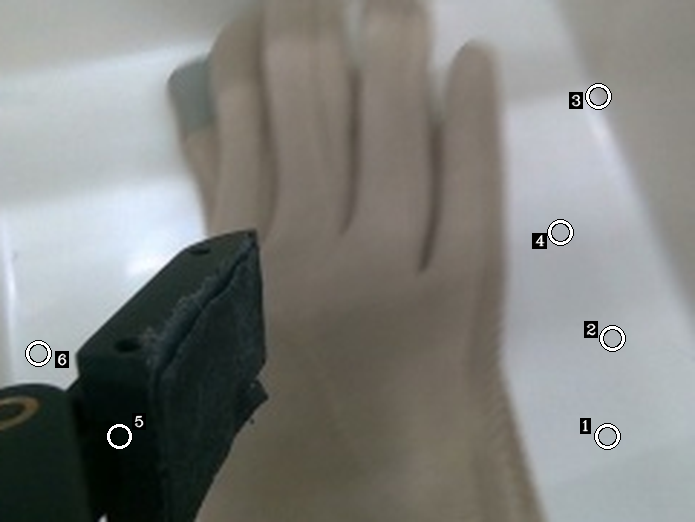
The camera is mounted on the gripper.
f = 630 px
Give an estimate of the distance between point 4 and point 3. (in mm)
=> 66 mm
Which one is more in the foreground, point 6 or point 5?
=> point 5
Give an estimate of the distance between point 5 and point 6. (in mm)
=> 179 mm
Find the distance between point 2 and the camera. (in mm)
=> 228 mm
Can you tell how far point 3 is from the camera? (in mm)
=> 256 mm
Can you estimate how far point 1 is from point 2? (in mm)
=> 36 mm
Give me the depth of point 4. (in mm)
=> 240 mm
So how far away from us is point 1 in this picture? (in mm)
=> 219 mm
